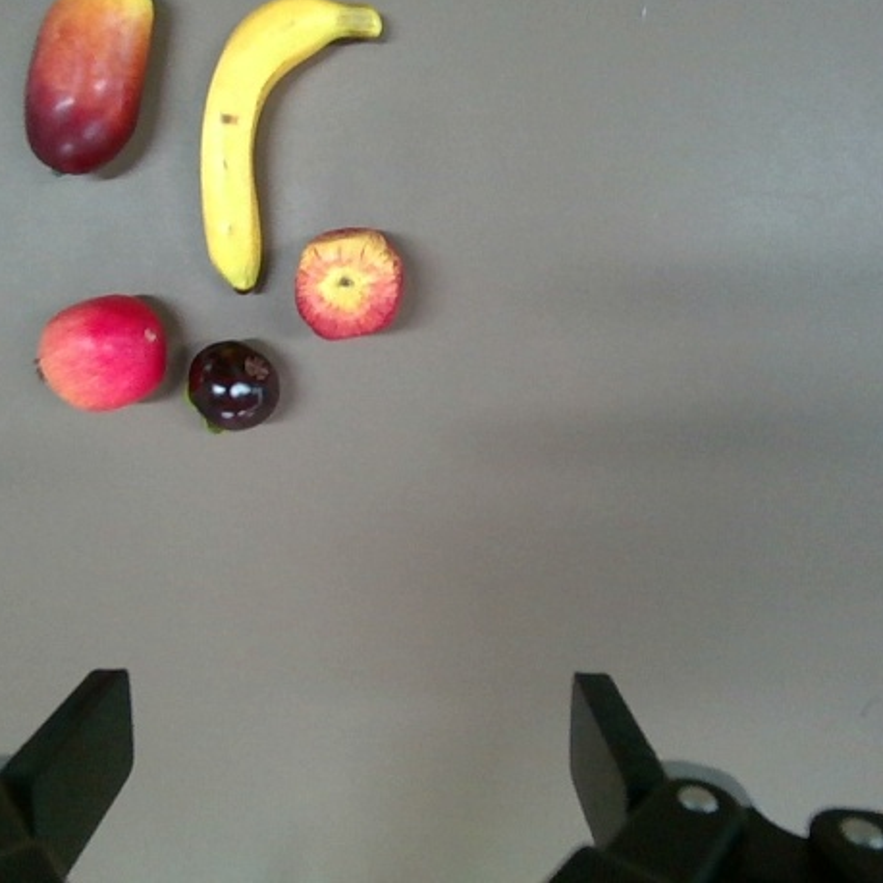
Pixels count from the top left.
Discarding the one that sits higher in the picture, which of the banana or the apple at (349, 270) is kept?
the apple
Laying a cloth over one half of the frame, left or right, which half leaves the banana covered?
left
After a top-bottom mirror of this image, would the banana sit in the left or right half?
left
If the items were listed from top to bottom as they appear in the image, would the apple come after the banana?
yes
